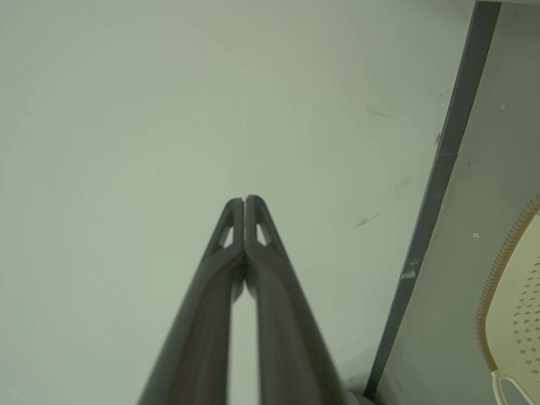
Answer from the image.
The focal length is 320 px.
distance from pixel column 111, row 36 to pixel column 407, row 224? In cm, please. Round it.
69 cm
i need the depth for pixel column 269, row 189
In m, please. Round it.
0.63 m
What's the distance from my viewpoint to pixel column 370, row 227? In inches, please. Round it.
29 in
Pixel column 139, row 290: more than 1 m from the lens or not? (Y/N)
N
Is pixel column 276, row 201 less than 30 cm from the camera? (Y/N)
N
